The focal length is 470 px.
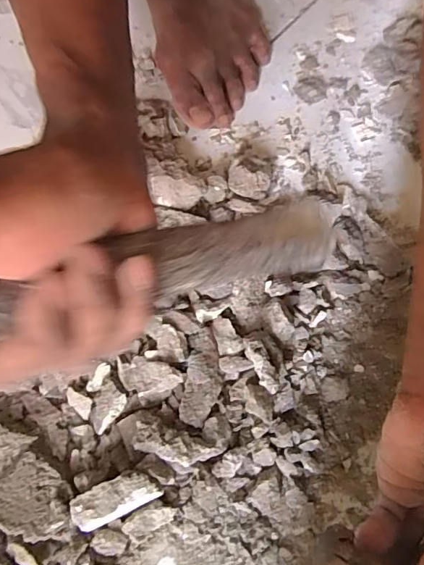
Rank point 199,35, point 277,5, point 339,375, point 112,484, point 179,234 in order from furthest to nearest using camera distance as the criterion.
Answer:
point 277,5
point 199,35
point 339,375
point 112,484
point 179,234

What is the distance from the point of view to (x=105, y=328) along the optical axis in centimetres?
18.5

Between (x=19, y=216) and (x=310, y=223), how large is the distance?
0.141 m

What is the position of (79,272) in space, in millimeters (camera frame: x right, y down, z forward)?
(-49, -3, 181)

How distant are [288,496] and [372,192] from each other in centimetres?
26.3

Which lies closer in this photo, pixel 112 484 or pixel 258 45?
pixel 112 484

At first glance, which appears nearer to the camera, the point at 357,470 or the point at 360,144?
the point at 357,470

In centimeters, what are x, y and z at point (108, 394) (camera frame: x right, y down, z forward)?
(-7.7, 8.4, 35.4)

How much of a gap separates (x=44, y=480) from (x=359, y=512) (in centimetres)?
23.0

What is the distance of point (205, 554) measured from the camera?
33.1 centimetres

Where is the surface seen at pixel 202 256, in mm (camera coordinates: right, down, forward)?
(-4, -11, 213)

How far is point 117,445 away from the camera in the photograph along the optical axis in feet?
1.141

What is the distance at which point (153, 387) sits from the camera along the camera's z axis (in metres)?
0.348

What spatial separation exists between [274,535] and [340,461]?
0.072 metres

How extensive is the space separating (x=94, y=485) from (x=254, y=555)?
0.407ft

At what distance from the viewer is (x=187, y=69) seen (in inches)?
16.71

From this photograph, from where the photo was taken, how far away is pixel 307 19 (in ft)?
1.536

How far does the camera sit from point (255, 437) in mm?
340

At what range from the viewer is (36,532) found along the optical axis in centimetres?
31.9

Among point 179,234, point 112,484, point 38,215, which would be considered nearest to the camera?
point 38,215

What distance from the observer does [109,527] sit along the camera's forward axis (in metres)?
0.330

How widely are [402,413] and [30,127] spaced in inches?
15.62

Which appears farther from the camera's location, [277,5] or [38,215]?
[277,5]
